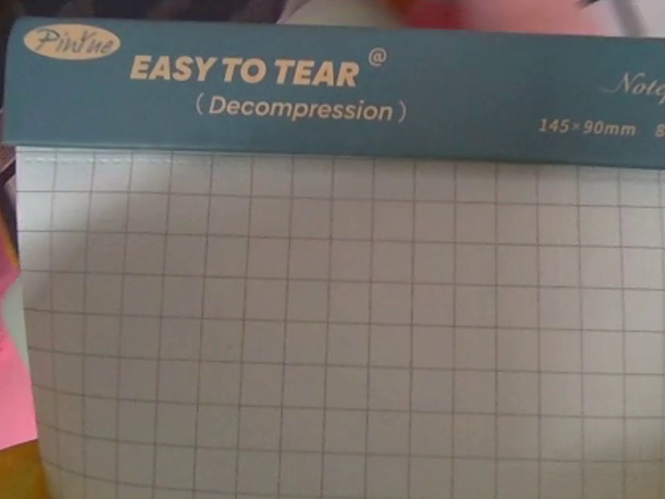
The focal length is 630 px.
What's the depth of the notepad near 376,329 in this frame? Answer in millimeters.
About 74 mm
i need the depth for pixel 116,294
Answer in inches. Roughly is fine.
About 3 in
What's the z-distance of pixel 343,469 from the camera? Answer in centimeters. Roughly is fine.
About 7 cm
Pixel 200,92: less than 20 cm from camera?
Yes
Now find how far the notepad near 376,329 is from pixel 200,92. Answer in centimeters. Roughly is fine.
About 3 cm
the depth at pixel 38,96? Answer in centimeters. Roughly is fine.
About 8 cm
